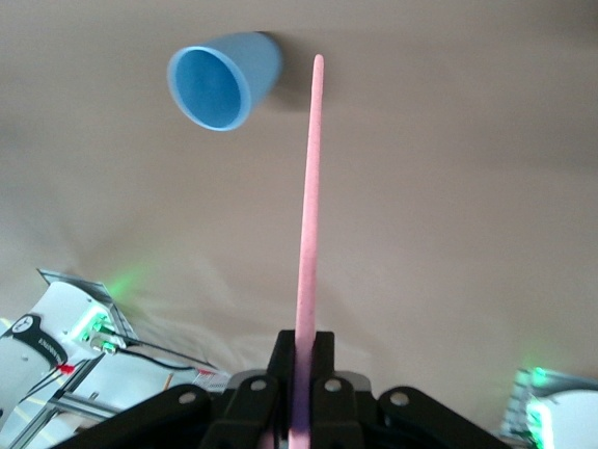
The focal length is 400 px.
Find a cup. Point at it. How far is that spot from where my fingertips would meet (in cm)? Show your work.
Where the fingertips would meet: at (308, 355), depth: about 16.4 cm
Cup: at (220, 78), depth: about 42.9 cm
Forward = object depth - fingertip depth = 42.9 - 16.4 = 26.5 cm
Right of the fingertips: about -11.1 cm
Down from the fingertips: about -20.0 cm
Total distance = sqrt(forward^2 + right^2 + down^2) = sqrt(26.5^2 + (-11.1)^2 + (-20.0)^2) = 35.0 cm
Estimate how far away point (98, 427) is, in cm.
9.9
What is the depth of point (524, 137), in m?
0.408
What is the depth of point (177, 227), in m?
0.666
